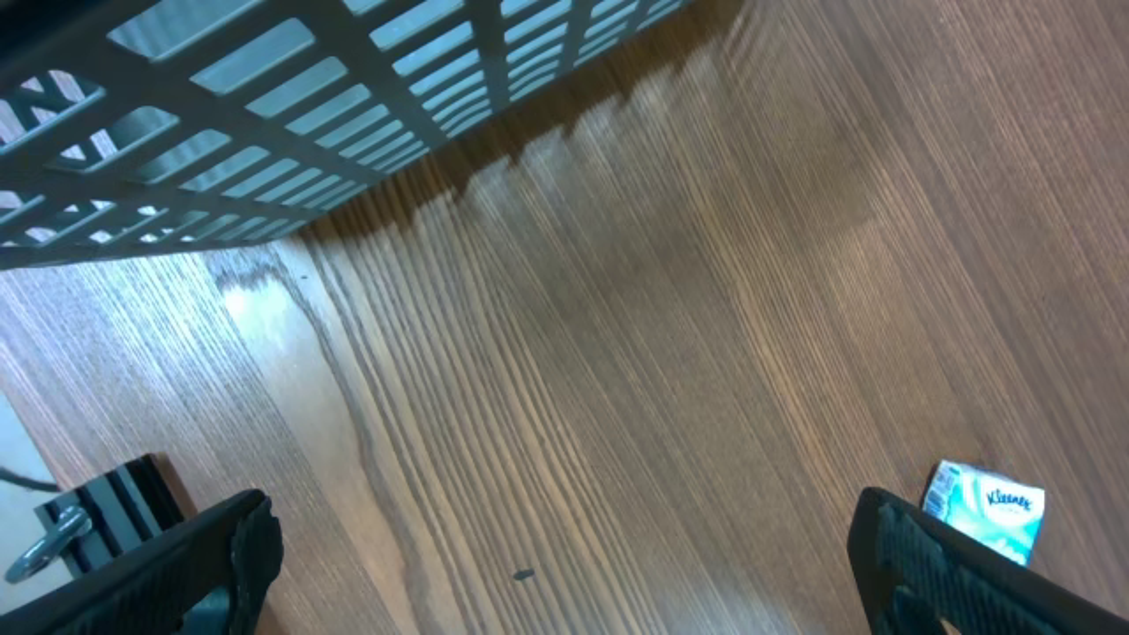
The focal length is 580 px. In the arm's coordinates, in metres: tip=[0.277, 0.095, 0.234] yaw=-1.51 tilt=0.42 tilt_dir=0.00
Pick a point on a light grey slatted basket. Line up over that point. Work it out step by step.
Light grey slatted basket: at (209, 115)
Where the gripper would land: (552, 362)
Offset right in the picture ≈ -0.085 m
Offset up in the picture ≈ 0.081 m
Picture right, in the arm's axes = (cos(yaw), sin(yaw)) = (cos(-1.51), sin(-1.51)) = (0.061, -0.998)
Picture up, in the arm's axes = (-sin(yaw), cos(yaw)) = (0.998, 0.061)
Move = offset right × picture right + offset up × picture up = -0.085 × (0.061, -0.998) + 0.081 × (0.998, 0.061) = (0.076, 0.090) m
Goal = tip + move = (0.277, 0.095) + (0.076, 0.090) = (0.353, 0.185) m
Distance to move = √(0.076² + 0.090²) = 0.118 m
Already lined up (within 0.02 m)? 0.118 ≥ 0.02, so no
